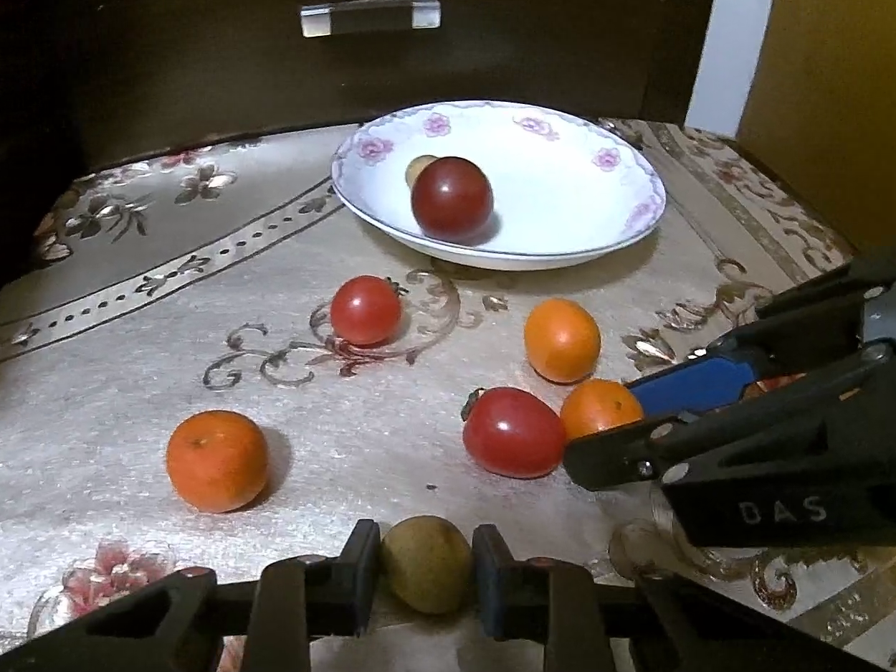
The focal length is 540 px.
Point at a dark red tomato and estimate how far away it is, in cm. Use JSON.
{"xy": [512, 432], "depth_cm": 16.8}
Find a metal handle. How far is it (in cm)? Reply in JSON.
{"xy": [376, 15], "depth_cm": 26.8}
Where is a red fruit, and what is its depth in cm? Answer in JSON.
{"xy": [451, 196], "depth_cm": 22.9}
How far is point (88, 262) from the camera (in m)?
0.260
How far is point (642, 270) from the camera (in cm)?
25.5
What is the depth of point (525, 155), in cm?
30.8
